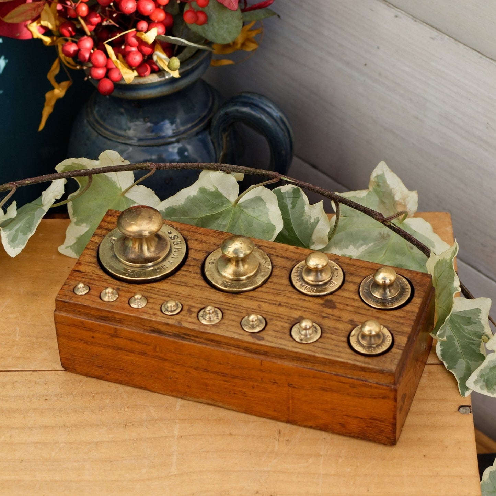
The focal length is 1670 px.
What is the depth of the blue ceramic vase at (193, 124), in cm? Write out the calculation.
Edge pixels: (67, 155), (281, 111)
Real size ~ 12.1 cm
Size in pixels = sqrt((281 - 67)**2 + (155 - 111)**2) = 218 px
Distance = focal length * real size / size in pixels = 1670 * 12.1 / 218 = 92.7 cm
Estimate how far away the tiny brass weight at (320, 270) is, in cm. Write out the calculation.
Edge pixels: (290, 274), (343, 274)
Real size ~ 2.5 cm
Size in pixels = 343 - 290 = 53 px
Distance = focal length * real size / size in pixels = 1670 * 2.5 / 53 = 78.8 cm
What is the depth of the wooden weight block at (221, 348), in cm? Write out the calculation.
Edge pixels: (61, 286), (426, 363)
Real size ~ 17.5 cm
Size in pixels = sqrt((426 - 61)**2 + (363 - 286)**2) = 373 px
Distance = focal length * real size / size in pixels = 1670 * 17.5 / 373 = 78.4 cm
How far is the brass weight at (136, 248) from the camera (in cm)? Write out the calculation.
Edge pixels: (98, 249), (186, 249)
Real size ~ 4.3 cm
Size in pixels = 186 - 98 = 88 px
Distance = focal length * real size / size in pixels = 1670 * 4.3 / 88 = 81.6 cm
